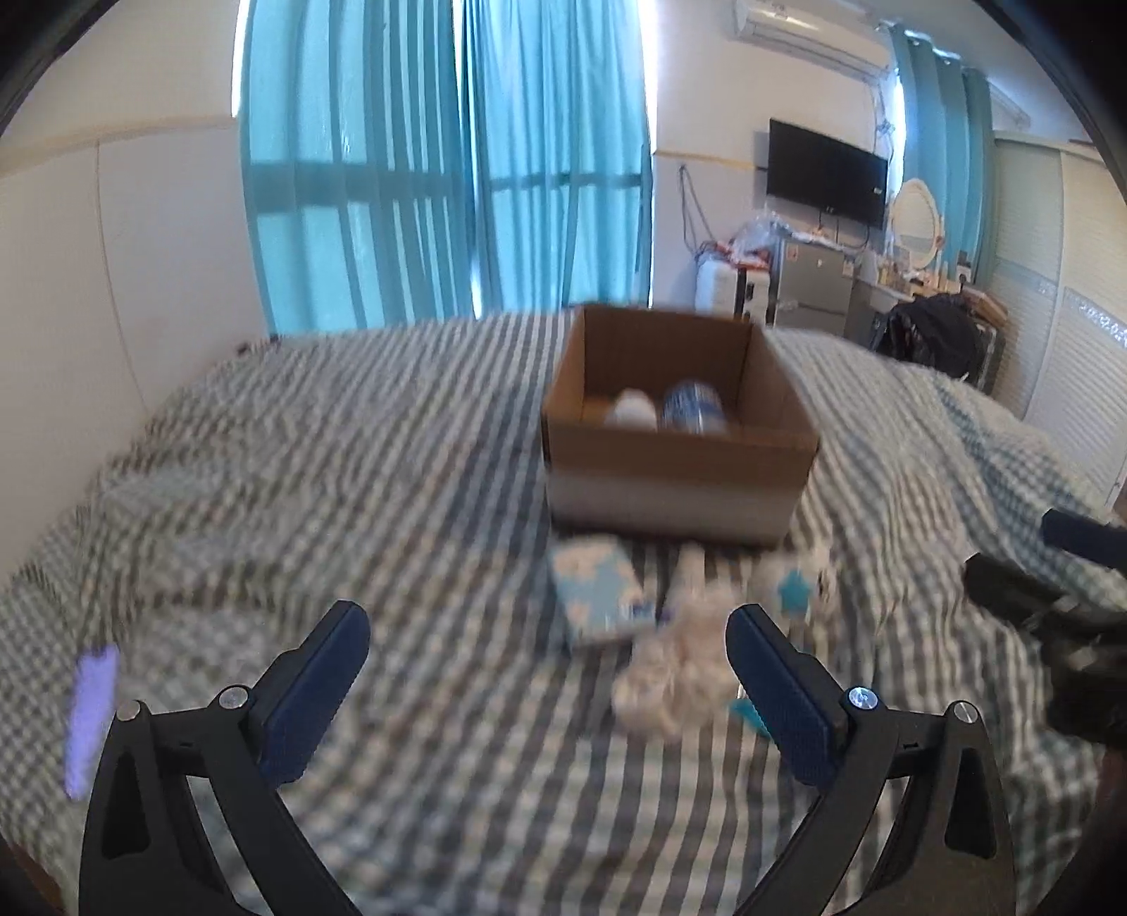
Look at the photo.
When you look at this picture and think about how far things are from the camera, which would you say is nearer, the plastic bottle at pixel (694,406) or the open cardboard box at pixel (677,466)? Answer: open cardboard box
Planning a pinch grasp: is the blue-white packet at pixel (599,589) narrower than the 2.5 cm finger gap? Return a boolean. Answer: false
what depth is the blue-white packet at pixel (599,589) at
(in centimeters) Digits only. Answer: 25.6
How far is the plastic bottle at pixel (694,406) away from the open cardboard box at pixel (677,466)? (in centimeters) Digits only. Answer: 10.9
